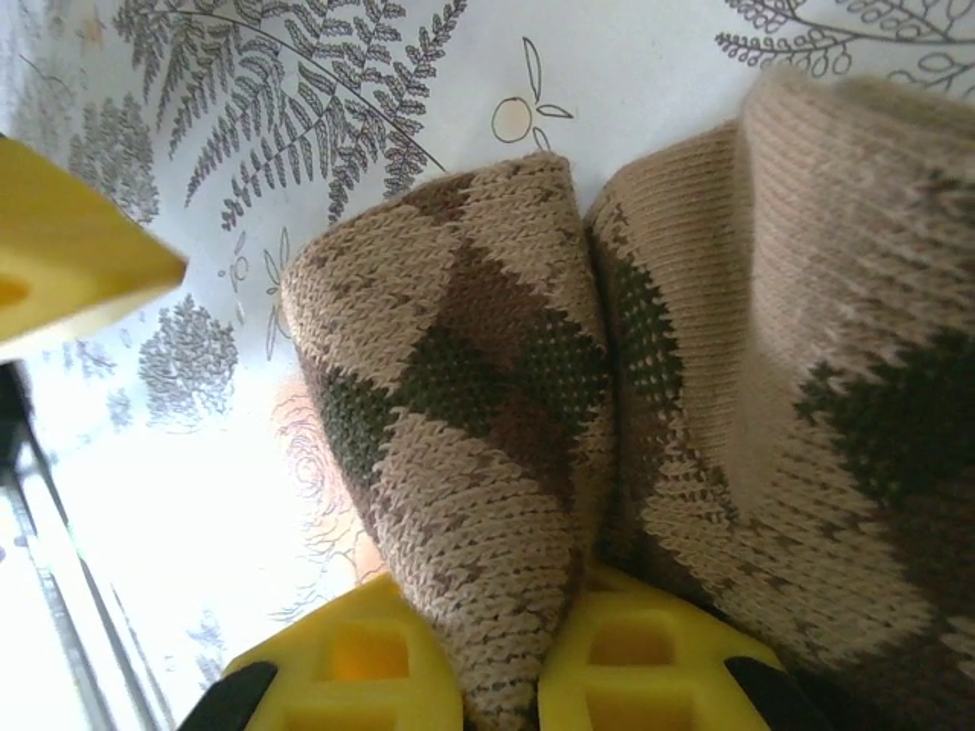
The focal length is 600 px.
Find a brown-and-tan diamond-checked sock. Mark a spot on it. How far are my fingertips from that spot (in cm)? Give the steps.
Where the fingertips would meet: at (499, 591), depth: about 9.3 cm
Brown-and-tan diamond-checked sock: at (786, 255), depth: about 5.6 cm
Ahead = object depth - fingertip depth = 5.6 - 9.3 = -3.7 cm
Right of the fingertips: about 2.7 cm
Down from the fingertips: about -4.6 cm
Straight-line distance = sqrt(ahead^2 + right^2 + down^2) = sqrt((-3.7)^2 + 2.7^2 + (-4.6)^2) = 6.5 cm
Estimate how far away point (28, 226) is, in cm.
7.6
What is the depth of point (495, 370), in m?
0.072
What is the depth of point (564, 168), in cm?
7.9
